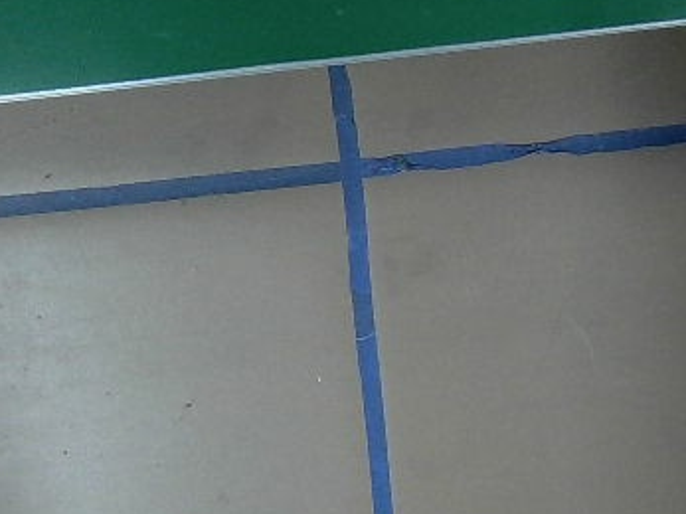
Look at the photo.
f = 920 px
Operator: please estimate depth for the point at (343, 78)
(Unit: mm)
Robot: About 445 mm.
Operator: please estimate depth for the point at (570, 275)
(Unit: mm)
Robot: About 463 mm.
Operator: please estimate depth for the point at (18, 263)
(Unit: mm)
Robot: About 451 mm.
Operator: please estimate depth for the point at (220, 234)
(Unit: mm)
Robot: About 453 mm.
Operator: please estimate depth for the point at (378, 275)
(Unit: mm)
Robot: About 459 mm.
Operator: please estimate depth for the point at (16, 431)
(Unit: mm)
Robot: About 463 mm.
